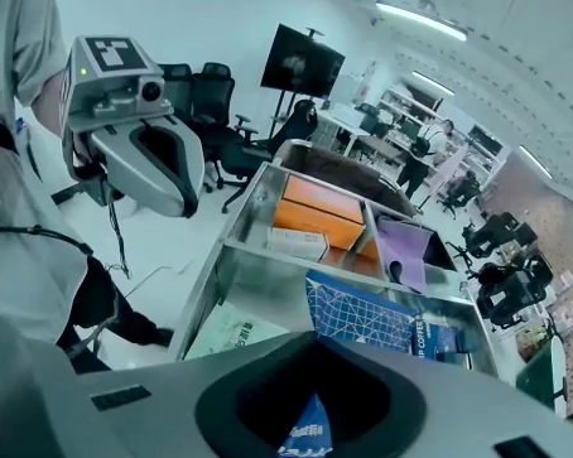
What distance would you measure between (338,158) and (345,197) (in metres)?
0.33

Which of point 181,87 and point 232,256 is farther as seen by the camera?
point 181,87

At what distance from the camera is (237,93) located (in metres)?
1.98

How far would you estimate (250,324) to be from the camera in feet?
0.72

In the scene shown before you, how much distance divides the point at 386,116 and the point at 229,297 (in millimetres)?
4074

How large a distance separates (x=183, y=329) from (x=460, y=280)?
41.1cm

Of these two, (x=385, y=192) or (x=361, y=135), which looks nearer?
(x=385, y=192)

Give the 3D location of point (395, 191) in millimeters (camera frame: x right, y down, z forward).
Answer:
(380, -139, 595)

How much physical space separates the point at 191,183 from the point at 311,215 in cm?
20.9

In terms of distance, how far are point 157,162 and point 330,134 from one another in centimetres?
333.9

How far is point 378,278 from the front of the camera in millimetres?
252

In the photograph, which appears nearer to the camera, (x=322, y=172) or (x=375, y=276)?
(x=375, y=276)

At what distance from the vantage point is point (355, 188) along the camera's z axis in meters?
0.68

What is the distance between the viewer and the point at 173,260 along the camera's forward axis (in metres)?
1.28

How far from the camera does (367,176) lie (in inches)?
25.20

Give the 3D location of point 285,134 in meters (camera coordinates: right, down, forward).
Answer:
(-0.024, -0.850, 1.636)

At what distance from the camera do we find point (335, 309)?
11.3 cm

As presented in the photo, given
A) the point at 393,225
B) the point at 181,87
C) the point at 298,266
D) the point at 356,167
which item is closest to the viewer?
the point at 298,266

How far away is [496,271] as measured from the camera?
1.19 m

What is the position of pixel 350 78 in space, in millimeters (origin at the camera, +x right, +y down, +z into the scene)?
(912, -2414, 2481)

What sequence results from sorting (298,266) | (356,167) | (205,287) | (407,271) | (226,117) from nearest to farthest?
(205,287) < (298,266) < (407,271) < (356,167) < (226,117)

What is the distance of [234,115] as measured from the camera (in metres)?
2.13

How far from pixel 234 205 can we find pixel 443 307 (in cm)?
179.1
